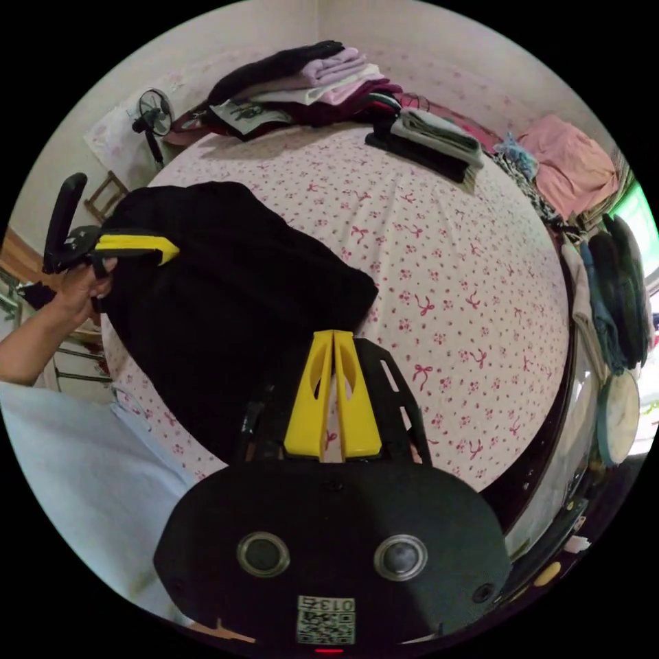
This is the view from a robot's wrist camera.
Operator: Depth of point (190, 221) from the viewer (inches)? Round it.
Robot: 10
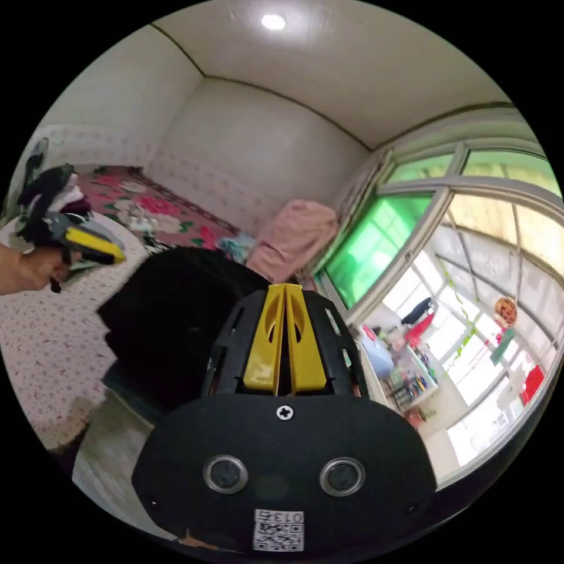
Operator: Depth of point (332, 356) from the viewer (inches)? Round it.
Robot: 3
